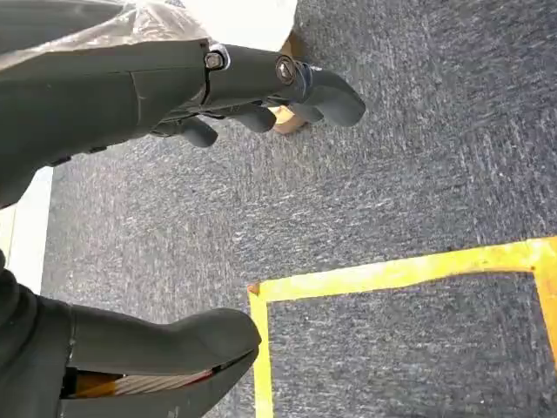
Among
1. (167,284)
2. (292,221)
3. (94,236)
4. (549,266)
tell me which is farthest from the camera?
(94,236)

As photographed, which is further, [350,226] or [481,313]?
[350,226]

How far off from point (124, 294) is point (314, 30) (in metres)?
0.771

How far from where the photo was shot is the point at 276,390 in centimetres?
65.4

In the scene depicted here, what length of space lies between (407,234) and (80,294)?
0.938 meters

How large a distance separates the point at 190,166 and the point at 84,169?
509 mm

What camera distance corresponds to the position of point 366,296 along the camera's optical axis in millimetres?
597

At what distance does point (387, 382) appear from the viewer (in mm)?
557

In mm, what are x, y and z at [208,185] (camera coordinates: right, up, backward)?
(-161, 53, -841)

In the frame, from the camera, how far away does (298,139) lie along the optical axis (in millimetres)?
724

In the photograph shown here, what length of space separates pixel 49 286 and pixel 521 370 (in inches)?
49.96

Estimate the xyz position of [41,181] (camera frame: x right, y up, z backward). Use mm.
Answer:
(-868, 101, -1300)

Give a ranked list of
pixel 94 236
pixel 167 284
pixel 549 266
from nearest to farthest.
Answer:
1. pixel 549 266
2. pixel 167 284
3. pixel 94 236

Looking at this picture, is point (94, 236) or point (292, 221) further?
point (94, 236)

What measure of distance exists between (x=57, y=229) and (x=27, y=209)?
0.165 meters

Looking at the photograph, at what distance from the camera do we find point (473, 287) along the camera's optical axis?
0.519 metres

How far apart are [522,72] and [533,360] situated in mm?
378

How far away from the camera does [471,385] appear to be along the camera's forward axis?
500 millimetres

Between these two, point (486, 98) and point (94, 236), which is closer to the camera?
point (486, 98)

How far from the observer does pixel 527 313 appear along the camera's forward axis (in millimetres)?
482

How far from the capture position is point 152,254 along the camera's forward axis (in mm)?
907

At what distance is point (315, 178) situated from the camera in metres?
0.688

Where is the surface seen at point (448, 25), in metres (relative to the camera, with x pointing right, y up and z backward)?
(0.265, 0.287, -0.598)
